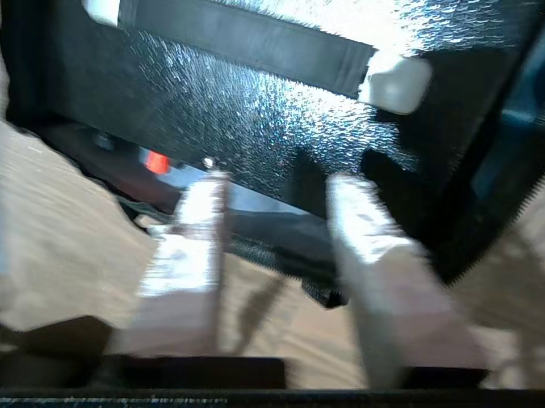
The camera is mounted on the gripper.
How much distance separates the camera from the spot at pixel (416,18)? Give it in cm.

17.2 cm.

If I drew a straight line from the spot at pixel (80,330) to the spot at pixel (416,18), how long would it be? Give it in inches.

23.3 in.

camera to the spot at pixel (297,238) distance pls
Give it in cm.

22.9 cm.

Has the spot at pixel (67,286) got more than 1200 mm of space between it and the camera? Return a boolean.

False

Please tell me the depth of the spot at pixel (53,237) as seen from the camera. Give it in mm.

511 mm.

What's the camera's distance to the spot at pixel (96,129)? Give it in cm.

25.0 cm.

